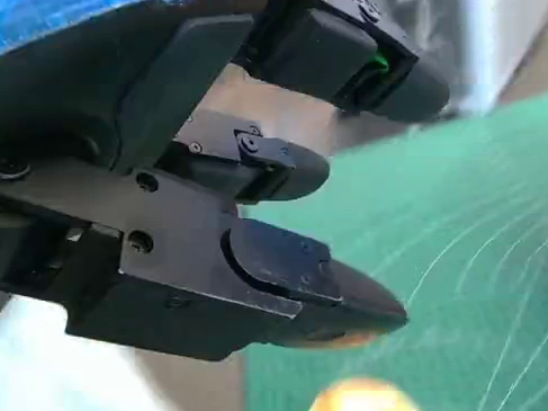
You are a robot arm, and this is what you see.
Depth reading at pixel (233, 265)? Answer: 7.6cm
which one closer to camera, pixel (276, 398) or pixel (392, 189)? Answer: pixel (276, 398)
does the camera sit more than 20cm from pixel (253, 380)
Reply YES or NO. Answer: YES
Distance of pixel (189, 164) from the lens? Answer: 12.3cm
